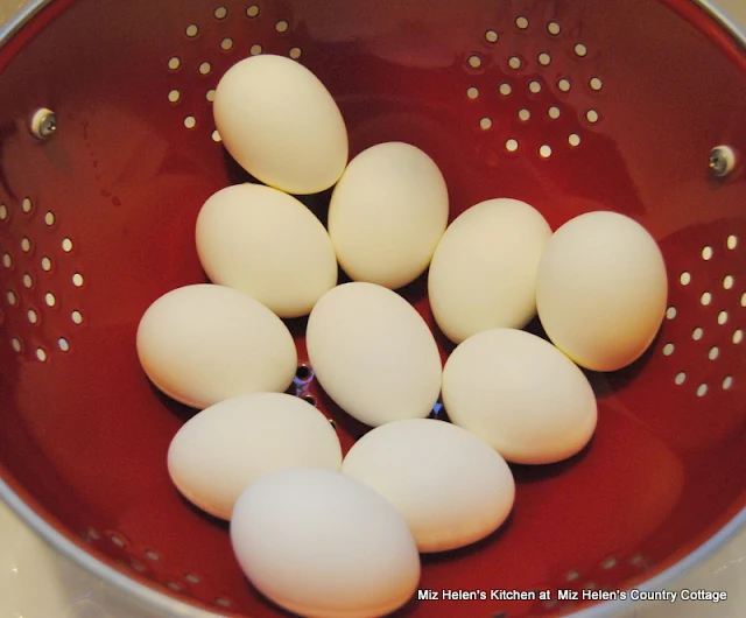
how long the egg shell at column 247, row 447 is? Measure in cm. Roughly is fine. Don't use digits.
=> six centimetres
